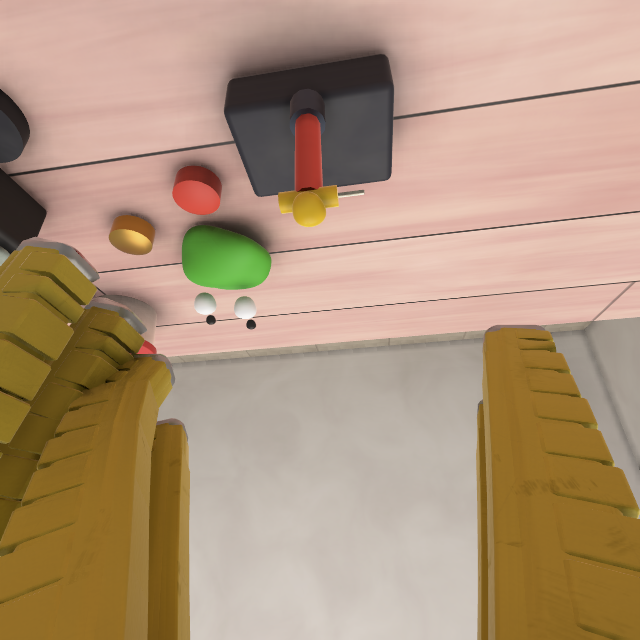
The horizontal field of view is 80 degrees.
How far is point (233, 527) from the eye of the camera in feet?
6.647

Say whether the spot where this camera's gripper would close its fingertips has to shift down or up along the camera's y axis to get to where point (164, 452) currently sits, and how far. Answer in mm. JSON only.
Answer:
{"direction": "down", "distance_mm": 20}

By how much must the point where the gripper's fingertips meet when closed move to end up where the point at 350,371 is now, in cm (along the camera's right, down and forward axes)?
(18.7, 29.2, 219.5)

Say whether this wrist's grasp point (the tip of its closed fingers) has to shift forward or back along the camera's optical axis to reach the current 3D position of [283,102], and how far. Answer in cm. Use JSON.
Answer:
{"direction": "forward", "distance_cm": 7.2}

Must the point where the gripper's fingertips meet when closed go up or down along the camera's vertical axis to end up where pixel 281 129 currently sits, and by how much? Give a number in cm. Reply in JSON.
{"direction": "up", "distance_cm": 14.2}

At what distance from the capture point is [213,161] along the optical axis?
11.39 inches

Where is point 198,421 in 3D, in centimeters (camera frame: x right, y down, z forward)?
(-74.8, 62.5, 232.9)

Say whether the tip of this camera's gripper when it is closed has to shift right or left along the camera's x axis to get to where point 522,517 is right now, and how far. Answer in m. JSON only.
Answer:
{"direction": "right", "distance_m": 0.033}

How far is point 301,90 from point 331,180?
6.6 cm

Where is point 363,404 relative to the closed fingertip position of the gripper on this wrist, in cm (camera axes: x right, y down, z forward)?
(25.5, 47.2, 208.9)

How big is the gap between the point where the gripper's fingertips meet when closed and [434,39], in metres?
0.214

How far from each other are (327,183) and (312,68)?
6.8 centimetres

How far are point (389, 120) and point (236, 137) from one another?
0.094 meters

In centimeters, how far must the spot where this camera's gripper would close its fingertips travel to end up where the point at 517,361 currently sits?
6.7

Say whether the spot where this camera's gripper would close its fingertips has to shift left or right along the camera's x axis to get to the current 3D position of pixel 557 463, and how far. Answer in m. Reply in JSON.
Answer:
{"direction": "right", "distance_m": 0.044}

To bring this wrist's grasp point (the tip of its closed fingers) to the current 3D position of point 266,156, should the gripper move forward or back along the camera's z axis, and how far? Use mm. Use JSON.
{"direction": "forward", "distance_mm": 101}

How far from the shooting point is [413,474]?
2.022m

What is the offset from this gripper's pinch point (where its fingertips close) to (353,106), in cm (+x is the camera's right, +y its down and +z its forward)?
(1.7, -15.0, 7.3)

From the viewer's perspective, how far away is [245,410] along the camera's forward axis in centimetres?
231.9

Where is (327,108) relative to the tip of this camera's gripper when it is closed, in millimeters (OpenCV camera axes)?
(2, -149, 74)
